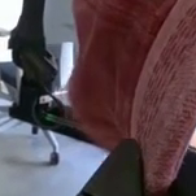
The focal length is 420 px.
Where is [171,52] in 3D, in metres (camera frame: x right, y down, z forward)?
(0.016, -0.010, 0.087)

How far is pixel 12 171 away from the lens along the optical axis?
2.185 metres

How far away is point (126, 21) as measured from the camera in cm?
11.1

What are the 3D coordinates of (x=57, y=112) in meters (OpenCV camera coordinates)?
(-0.070, 0.024, 0.747)

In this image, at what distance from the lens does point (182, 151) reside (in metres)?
0.083

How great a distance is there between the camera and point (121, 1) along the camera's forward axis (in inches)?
4.42

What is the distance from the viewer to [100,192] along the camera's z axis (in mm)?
75

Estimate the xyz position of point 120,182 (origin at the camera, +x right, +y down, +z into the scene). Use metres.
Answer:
(0.004, 0.016, 0.079)

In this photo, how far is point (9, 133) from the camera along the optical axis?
2.619 meters

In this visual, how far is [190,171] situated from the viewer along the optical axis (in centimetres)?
8.4

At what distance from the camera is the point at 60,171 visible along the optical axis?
2232 mm

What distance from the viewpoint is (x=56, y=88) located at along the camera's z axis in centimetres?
74.5
